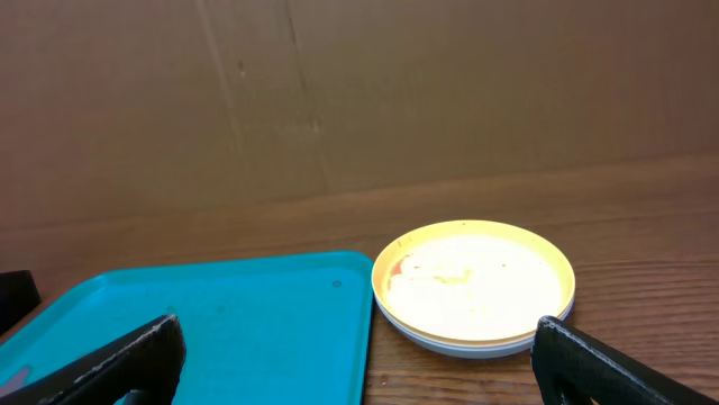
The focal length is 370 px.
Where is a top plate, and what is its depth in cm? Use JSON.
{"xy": [474, 280], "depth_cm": 36.5}
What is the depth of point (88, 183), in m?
0.74
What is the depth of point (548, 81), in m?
0.53
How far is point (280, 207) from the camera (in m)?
0.65
